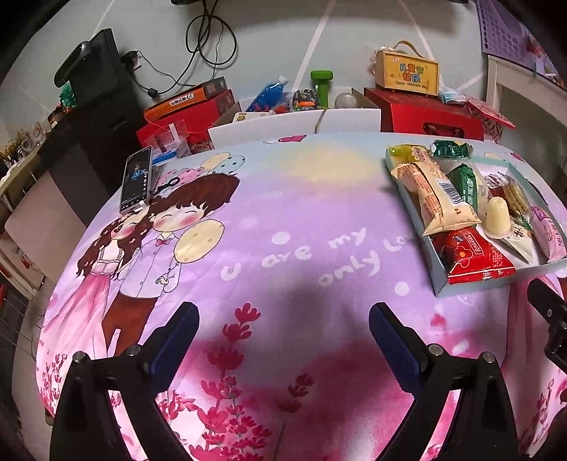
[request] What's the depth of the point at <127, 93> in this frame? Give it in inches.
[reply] Approximately 19.0 in.
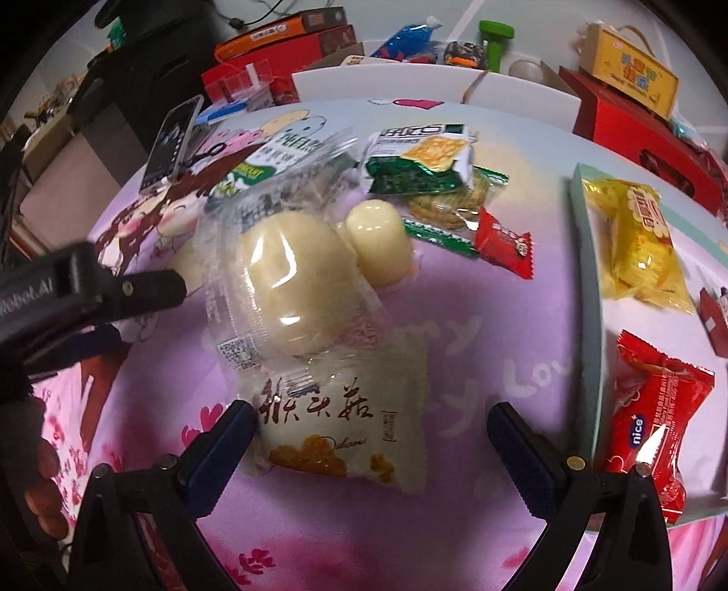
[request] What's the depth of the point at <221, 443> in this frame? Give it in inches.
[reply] Approximately 3.0 in.
